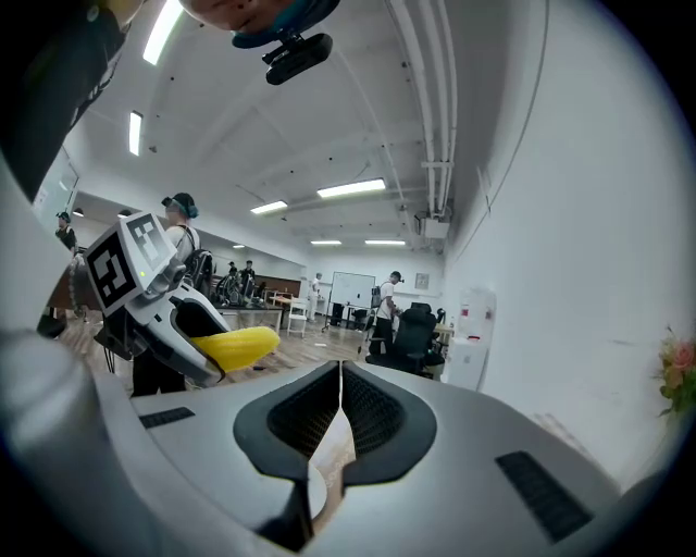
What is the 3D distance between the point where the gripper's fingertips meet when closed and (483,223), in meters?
2.169

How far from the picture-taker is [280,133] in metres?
2.174

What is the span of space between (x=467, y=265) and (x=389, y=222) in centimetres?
263.7

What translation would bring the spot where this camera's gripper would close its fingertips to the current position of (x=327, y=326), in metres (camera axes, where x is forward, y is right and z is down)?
(4.533, -0.518, 1.340)

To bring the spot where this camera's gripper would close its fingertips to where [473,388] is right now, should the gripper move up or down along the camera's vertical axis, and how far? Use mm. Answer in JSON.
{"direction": "down", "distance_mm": 852}

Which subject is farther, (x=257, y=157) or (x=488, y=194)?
(x=257, y=157)

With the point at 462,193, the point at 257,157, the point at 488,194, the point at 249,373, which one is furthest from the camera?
the point at 257,157

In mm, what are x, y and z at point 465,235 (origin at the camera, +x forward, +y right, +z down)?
(2232, 1913, -694)

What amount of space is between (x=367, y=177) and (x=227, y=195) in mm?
4084

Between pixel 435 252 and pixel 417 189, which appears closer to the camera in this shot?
pixel 417 189

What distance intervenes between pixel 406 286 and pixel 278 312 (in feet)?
12.373

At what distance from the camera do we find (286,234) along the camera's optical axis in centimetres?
495.3

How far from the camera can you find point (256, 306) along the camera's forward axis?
2048mm

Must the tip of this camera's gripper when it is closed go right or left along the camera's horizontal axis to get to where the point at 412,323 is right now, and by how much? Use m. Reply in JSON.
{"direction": "right", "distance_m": 0.803}

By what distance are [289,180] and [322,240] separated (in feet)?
6.752

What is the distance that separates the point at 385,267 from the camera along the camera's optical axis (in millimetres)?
4952

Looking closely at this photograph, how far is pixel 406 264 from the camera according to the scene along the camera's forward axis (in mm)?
4862

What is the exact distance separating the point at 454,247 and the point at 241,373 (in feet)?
14.466

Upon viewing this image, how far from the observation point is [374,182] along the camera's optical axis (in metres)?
2.178

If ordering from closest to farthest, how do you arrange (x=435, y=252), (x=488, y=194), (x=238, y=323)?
(x=488, y=194), (x=238, y=323), (x=435, y=252)

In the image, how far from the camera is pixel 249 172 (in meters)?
3.146

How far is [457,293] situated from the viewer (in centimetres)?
265.5

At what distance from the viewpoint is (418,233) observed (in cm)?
377.5

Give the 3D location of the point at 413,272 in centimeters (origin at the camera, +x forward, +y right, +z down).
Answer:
(479.1, 207.0, -19.7)

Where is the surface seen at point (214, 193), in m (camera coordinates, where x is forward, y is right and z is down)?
(3.650, -3.767, -2.471)

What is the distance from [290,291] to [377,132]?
430.1 cm
